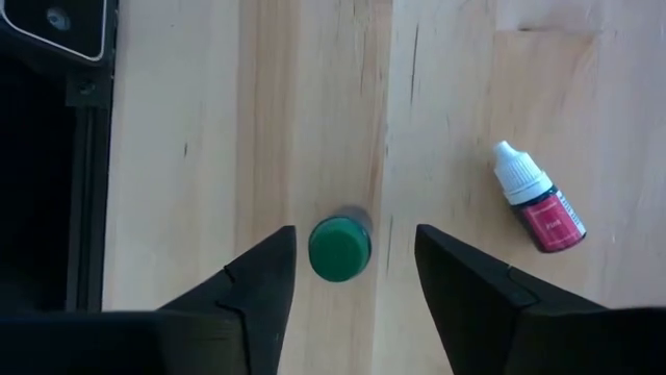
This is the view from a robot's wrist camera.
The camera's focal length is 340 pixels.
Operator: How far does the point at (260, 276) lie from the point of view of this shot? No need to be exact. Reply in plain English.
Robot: The distance from the camera to the point at (260, 276) is 7 centimetres.
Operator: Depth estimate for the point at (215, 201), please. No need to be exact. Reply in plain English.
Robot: The range from the camera to the point at (215, 201) is 16 centimetres.
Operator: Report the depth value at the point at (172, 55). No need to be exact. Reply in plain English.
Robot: From the viewpoint of this photo, the point at (172, 55) is 16 centimetres away.
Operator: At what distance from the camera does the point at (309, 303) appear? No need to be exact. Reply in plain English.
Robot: The point at (309, 303) appears at a camera distance of 16 centimetres.
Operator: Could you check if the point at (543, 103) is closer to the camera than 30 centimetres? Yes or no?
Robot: Yes.
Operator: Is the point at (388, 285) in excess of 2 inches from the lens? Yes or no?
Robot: Yes.
